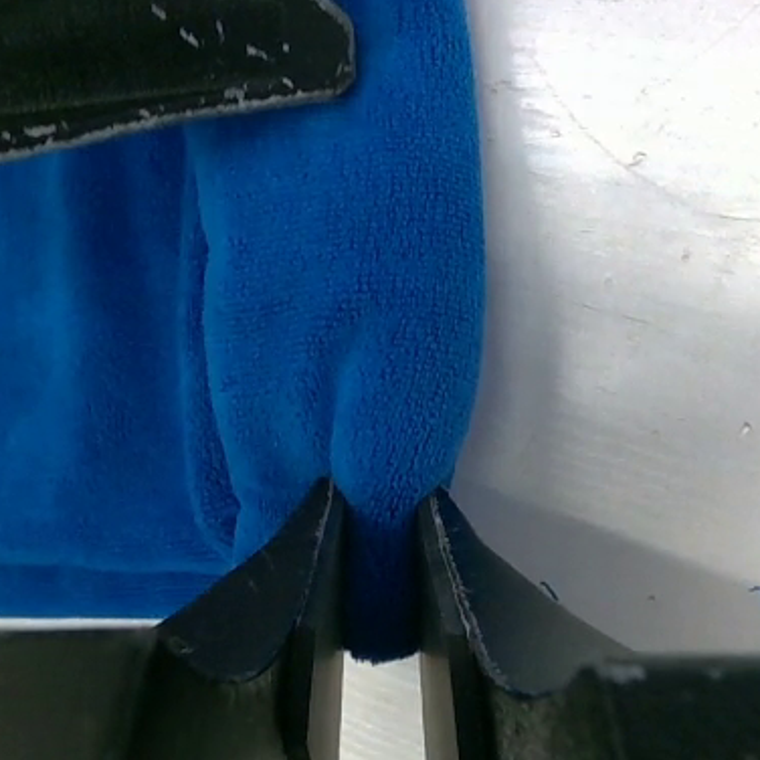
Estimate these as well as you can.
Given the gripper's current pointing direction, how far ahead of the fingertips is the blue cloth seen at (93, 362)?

4.7 cm.

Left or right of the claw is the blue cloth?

Left.

